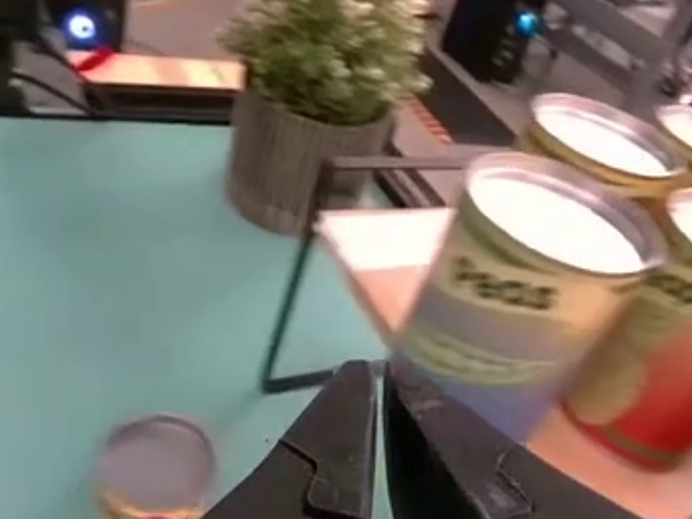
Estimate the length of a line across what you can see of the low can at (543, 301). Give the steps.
Physical span ≈ 6.0 cm
Endpoints: (446, 237), (598, 337)
Span in the image = sqrt((598 - 446)^2 + (337 - 237)^2) = 182 px
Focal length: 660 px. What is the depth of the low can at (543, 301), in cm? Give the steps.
Distance = focal length * physical span / span in the image = 660 * 6.0 / 182 = 21.8 cm
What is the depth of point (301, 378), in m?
0.462
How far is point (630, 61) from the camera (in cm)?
329.3
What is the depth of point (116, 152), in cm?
60.9
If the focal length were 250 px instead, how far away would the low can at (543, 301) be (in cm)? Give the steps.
Distance = focal length * physical span / span in the image = 250 * 6.0 / 182 = 8.2 cm
